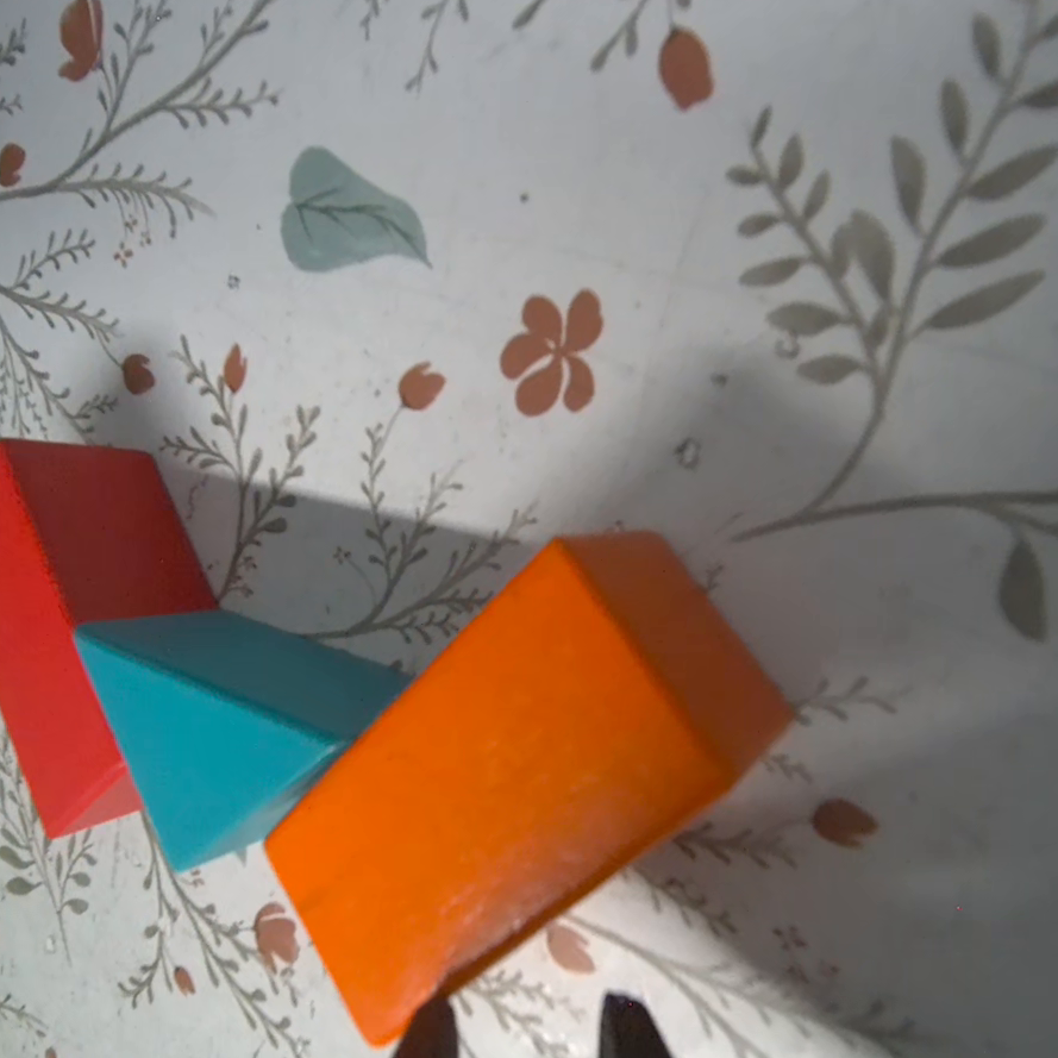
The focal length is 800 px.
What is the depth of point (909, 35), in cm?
8.9
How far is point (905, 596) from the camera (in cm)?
9.3
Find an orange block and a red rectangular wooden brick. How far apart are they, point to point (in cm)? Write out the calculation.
Orange block: at (592, 712), depth: about 8.1 cm
Red rectangular wooden brick: at (61, 538), depth: about 13.2 cm
Offset across the image: about 8.6 cm
Depth offset = 13.2 - 8.1 = 5.1 cm
Distance = sqrt(offset across the image^2 + depth offset^2) = sqrt(8.6^2 + 5.1^2) = 10.0 cm
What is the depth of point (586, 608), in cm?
8.1
